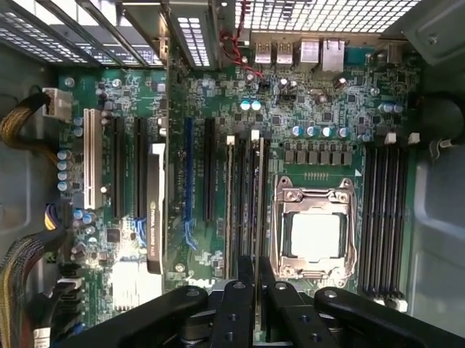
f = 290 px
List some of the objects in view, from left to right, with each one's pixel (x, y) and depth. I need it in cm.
1. black cable bundle: [11, 125], 18.6 cm
2. black cable bundle: [15, 328], 18.5 cm
3. black RAM slot: [118, 150], 24.5 cm
4. black RAM slot: [141, 138], 24.7 cm
5. blue expansion slot: [189, 122], 24.8 cm
6. black RAM slot: [210, 146], 25.3 cm
7. black RAM slot: [231, 250], 25.9 cm
8. green motherboard: [235, 141], 24.4 cm
9. red wire: [237, 60], 24.0 cm
10. black RAM slot: [240, 228], 25.8 cm
11. black RAM slot: [250, 233], 25.8 cm
12. black RAM slot: [263, 204], 25.6 cm
13. black RAM slot: [386, 167], 25.7 cm

